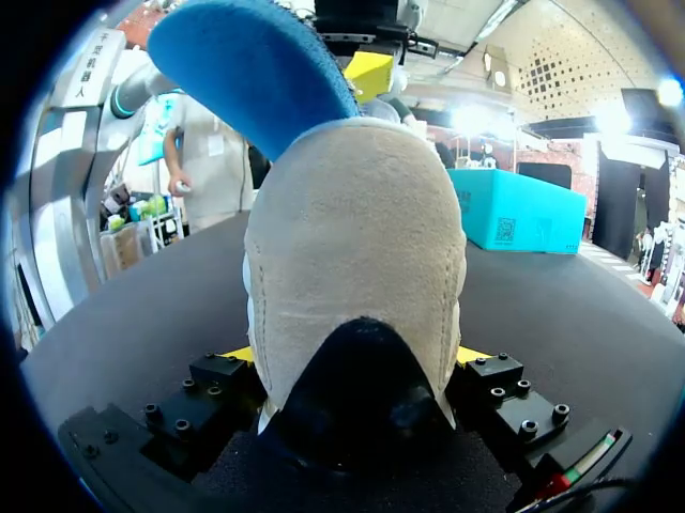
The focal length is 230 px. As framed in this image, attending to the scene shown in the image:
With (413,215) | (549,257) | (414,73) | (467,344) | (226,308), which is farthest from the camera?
(414,73)

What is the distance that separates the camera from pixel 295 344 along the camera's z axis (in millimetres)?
61

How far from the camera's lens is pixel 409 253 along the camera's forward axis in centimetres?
6.1

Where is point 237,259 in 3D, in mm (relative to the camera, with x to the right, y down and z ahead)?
(-178, -6, 300)

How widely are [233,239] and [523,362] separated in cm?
47.1

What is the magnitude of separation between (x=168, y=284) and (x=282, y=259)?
10.69 inches

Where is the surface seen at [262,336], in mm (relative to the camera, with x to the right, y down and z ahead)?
(-30, 23, 65)

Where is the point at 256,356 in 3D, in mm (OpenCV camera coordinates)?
(-35, 33, 68)

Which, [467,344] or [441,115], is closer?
[467,344]

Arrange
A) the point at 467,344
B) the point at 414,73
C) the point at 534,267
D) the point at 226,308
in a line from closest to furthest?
the point at 467,344
the point at 226,308
the point at 534,267
the point at 414,73

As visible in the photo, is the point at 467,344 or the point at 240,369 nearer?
the point at 240,369

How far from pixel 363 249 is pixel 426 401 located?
1.92 inches

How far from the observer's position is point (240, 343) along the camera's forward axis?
14.1cm

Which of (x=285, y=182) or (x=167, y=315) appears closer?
(x=285, y=182)

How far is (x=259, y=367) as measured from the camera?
0.068 meters

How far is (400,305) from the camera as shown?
61mm

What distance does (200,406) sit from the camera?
1.86 inches

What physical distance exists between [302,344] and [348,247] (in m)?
0.031

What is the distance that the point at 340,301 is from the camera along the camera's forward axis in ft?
0.197

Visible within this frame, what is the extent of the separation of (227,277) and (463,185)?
45.1 cm

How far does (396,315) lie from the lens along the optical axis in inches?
2.39

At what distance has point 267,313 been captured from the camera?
0.211 feet

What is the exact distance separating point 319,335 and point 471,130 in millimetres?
6211
